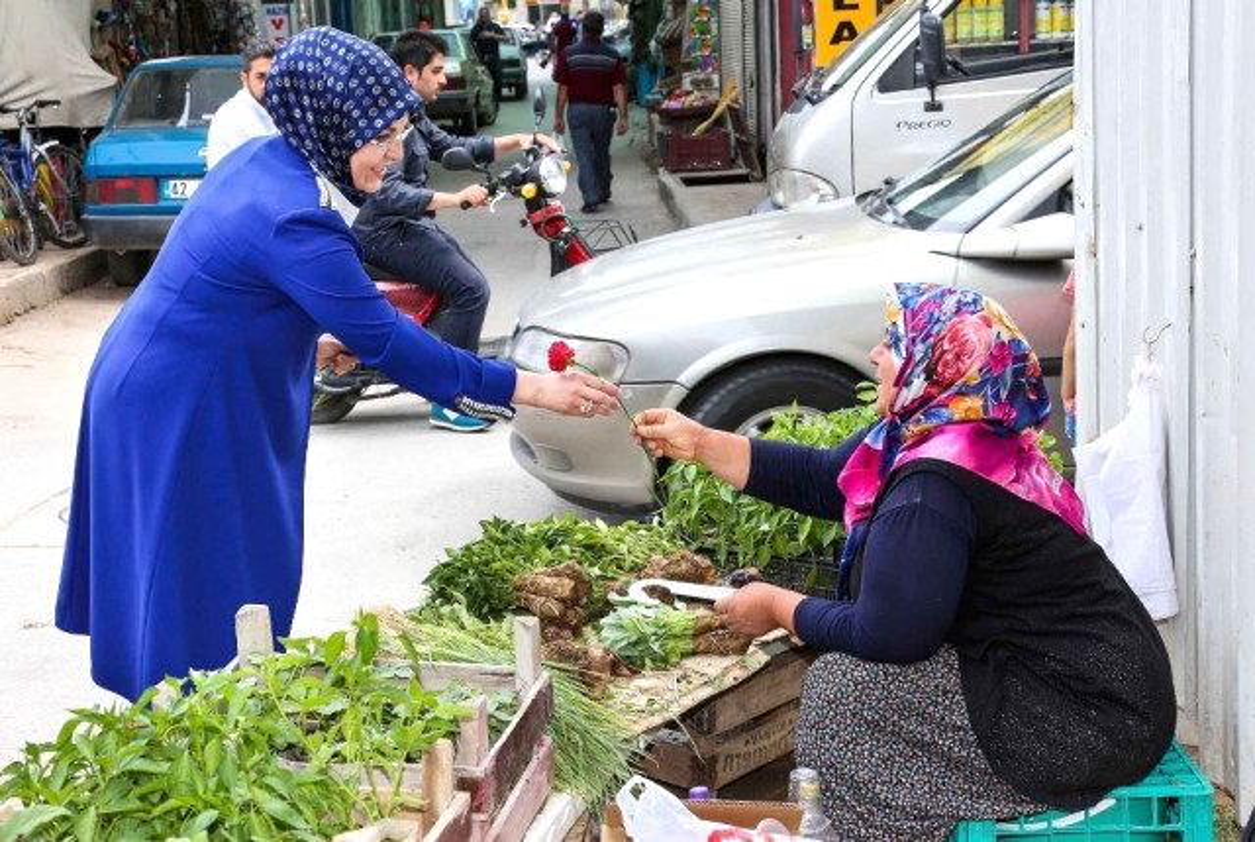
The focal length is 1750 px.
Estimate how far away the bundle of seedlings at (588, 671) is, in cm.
394.7
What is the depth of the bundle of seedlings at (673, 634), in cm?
421.5
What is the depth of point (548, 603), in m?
4.242
